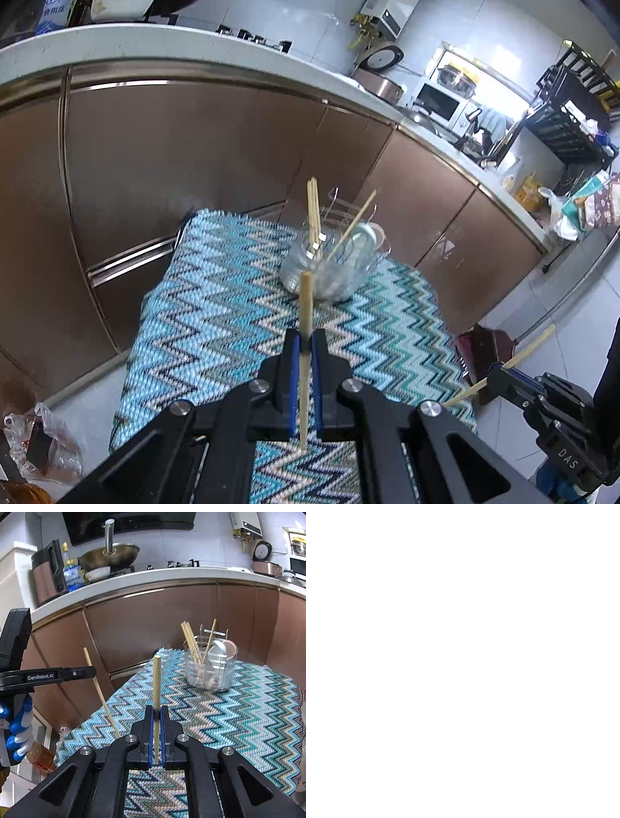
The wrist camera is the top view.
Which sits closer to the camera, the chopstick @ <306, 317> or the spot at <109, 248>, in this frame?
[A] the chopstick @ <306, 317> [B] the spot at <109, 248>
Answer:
A
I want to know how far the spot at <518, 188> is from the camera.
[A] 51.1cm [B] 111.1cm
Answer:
B
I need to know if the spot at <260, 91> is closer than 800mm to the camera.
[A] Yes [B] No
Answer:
A
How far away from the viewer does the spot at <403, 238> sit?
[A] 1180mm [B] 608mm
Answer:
A
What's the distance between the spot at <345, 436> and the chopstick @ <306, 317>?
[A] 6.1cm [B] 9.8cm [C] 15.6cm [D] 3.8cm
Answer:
A
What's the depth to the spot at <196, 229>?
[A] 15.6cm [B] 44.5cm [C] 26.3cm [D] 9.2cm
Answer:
B
